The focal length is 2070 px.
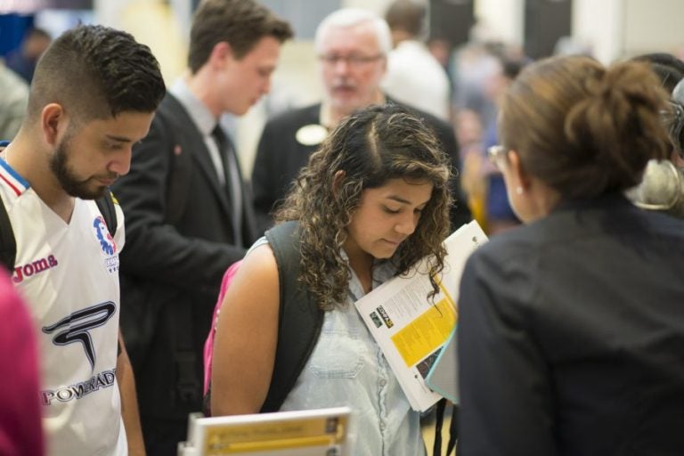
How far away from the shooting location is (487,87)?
1914 centimetres

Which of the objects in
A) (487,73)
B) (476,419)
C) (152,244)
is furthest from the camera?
(487,73)

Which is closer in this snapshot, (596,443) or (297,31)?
(596,443)

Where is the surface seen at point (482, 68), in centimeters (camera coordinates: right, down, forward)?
(138, -157, 2035)

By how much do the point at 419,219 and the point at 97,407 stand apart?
887 mm

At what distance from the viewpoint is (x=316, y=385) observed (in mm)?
4209

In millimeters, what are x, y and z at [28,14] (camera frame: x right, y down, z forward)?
(-2355, -1600, 15522)

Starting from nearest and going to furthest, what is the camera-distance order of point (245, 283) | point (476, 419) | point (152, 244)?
1. point (476, 419)
2. point (245, 283)
3. point (152, 244)

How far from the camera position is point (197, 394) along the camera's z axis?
6.00m

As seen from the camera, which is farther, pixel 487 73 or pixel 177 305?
pixel 487 73

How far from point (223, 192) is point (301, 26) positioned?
1435 centimetres

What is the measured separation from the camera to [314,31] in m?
20.7

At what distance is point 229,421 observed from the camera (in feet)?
10.3

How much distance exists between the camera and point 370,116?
4520 millimetres

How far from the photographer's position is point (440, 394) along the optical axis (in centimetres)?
430

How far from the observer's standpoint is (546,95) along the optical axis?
3167 millimetres

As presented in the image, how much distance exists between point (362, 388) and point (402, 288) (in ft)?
0.98

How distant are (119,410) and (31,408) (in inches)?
83.5

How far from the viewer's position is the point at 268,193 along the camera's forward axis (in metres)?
7.44

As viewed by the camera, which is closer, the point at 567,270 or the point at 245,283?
the point at 567,270

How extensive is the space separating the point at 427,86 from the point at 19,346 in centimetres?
834

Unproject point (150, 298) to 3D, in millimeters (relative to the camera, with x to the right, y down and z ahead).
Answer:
(-566, 210, 6135)

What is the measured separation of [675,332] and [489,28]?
72.3 feet
